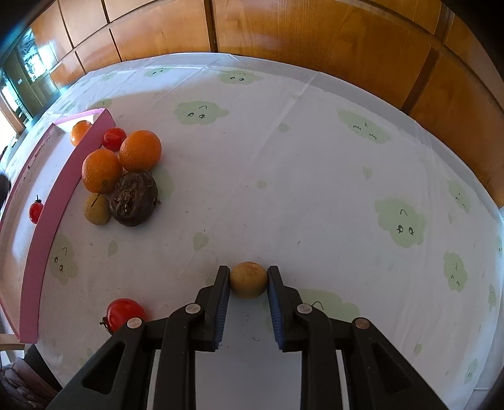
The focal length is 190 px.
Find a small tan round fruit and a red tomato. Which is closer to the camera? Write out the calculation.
Small tan round fruit: pixel (248, 280), depth ≈ 10.7 cm
Red tomato: pixel (114, 139), depth ≈ 15.5 cm
Depths: 10.7 < 15.5
Closer to the camera: small tan round fruit
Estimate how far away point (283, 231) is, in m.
0.134
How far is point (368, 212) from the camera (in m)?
0.138
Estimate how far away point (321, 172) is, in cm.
15.3
